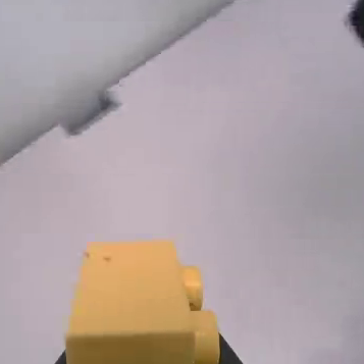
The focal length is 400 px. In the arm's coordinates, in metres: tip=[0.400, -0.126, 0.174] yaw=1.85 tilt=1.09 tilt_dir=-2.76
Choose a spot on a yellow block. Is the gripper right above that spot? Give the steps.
Yellow block: pixel (130, 334)
Where the gripper would land: (146, 349)
Offset right in the image ~ 0.006 m (measured in the arm's xy plane; from this camera angle, the point appears left of the landing spot)
Offset up in the image ~ -0.010 m (measured in the arm's xy plane; from this camera angle, the point appears above the landing spot)
Image right, in the arm's axes = (cos(yaw), sin(yaw)) = (cos(1.85), sin(1.85)) = (-0.276, 0.961)
Image up, in the arm's axes = (-sin(yaw), cos(yaw)) = (-0.961, -0.276)
Move = offset right * image right + offset up * image up = 0.006 * (-0.276, 0.961) + (-0.010) * (-0.961, -0.276) = (0.008, 0.009) m
New position = tip + move = (0.400, -0.126) + (0.008, 0.009) = (0.408, -0.117) m
Length of the move = sqrt(0.008**2 + 0.009**2) = 0.012 m
Lined up (within 0.02 m)? 0.012 < 0.02, so yes
